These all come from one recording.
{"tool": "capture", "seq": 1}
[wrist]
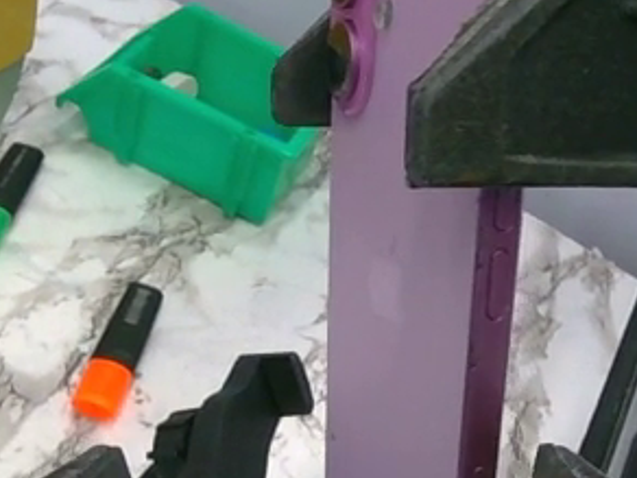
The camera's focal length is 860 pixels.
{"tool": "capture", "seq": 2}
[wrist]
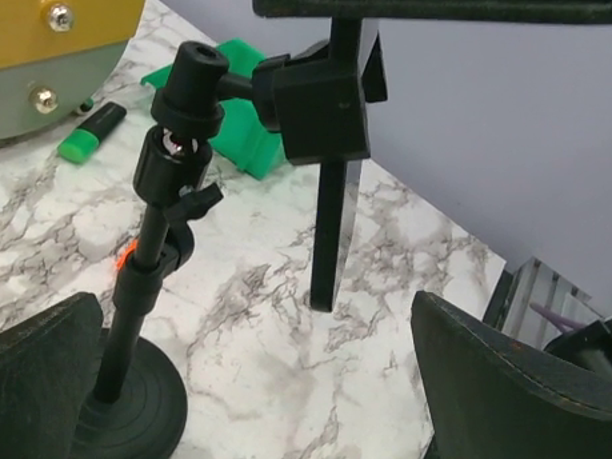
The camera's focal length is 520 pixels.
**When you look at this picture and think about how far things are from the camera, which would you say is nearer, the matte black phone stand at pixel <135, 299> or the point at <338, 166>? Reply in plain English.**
The nearer one is the point at <338, 166>.

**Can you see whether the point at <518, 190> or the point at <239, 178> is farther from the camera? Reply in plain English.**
The more distant is the point at <518, 190>.

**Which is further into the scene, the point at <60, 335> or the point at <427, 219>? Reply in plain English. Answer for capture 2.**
The point at <427, 219> is more distant.

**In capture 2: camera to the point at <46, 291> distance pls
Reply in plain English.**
Around 14.9 in.

